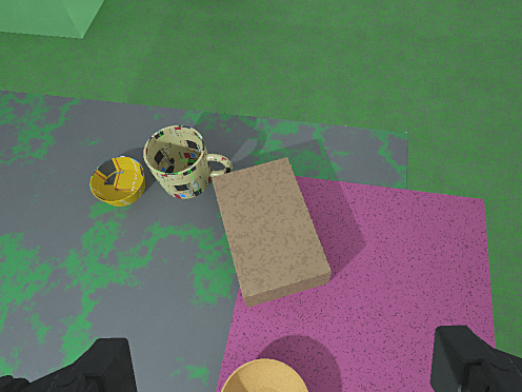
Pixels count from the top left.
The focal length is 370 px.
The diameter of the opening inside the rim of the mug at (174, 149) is 0.078 m.
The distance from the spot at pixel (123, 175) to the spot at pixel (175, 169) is 0.081 m.
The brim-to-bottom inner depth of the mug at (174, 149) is 0.065 m.
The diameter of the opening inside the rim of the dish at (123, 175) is 0.076 m.
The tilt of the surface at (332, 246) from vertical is 90°.
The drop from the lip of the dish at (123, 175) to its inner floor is 0.023 m.
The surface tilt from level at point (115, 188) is 0°.
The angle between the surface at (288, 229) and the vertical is 90°.
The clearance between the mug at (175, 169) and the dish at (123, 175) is 0.018 m.
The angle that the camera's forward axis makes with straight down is 31°.
